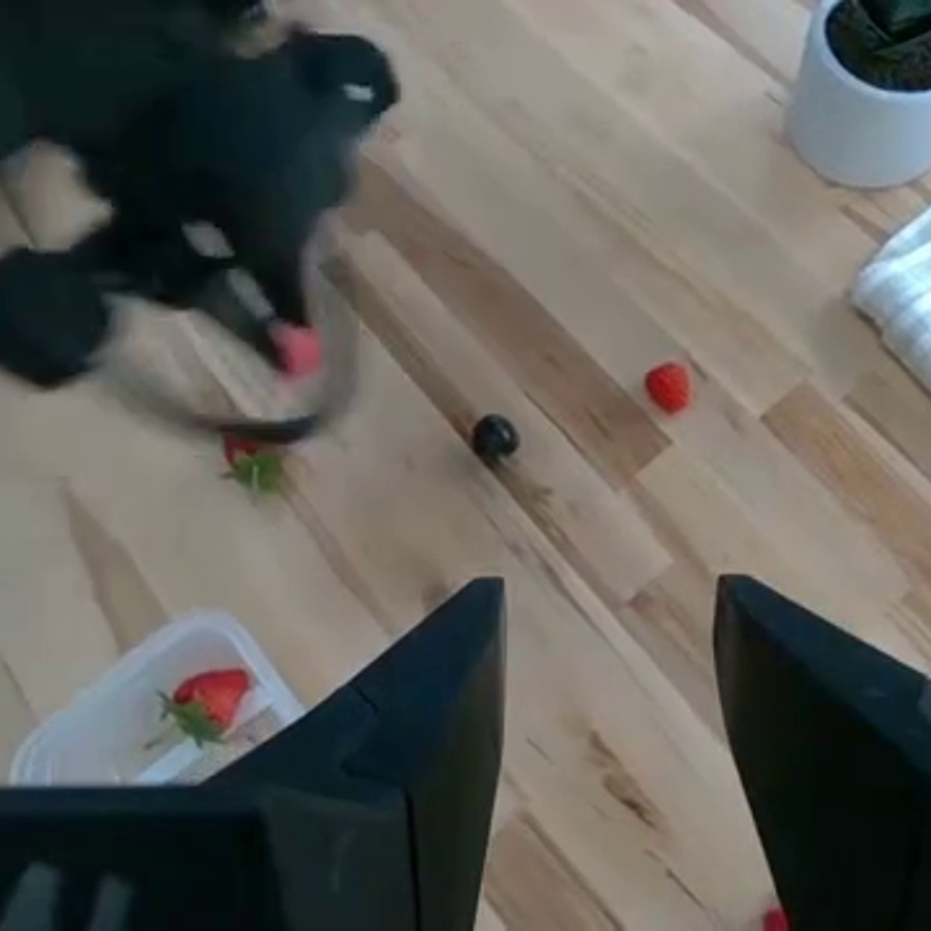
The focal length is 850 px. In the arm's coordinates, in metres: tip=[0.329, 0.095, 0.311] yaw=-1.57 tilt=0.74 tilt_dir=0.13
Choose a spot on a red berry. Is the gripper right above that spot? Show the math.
Red berry: at (254, 461)
Going straight down, the gripper lands at: (640, 748)
Gap right in the image ≈ -0.207 m
Gap up in the image ≈ 0.149 m
Image right, in the arm's axes = (cos(yaw), sin(yaw)) = (cos(-1.57), sin(-1.57)) = (0.001, -1.000)
Image up, in the arm's axes = (-sin(yaw), cos(yaw)) = (1.000, 0.001)
Move = gap right · image right + gap up · image up = -0.207 · (0.001, -1.000) + 0.149 · (1.000, 0.001) = (0.149, 0.207) m
New position = tip + move = (0.329, 0.095) + (0.149, 0.207) = (0.478, 0.302) m
Distance to move = √(0.149² + 0.207²) = 0.255 m
Lined up (within 0.02 m)? 0.255 ≥ 0.02, so no
